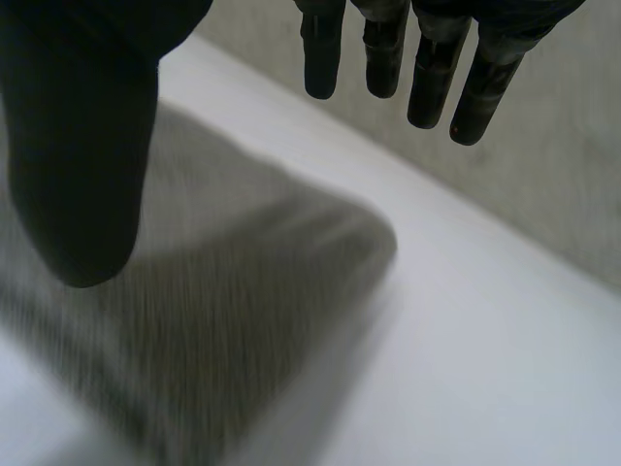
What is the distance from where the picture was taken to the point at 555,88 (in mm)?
560

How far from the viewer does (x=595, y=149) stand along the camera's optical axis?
0.56 m

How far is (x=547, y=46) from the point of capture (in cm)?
54.3

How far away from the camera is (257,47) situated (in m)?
0.60

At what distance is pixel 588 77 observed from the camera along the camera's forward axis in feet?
1.76

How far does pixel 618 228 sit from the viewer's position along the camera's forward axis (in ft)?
1.83

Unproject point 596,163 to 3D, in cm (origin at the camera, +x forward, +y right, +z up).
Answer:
(57.0, 43.5, 10.0)

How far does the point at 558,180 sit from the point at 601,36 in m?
0.20

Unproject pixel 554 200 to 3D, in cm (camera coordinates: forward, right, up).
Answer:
(58.1, 37.9, 4.5)

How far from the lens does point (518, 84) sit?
57.8 cm

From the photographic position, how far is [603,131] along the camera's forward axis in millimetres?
553

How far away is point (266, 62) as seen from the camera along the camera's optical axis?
0.59 m

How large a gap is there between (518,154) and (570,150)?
0.07 m

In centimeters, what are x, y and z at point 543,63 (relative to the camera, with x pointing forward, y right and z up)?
(55.4, 34.6, 24.3)
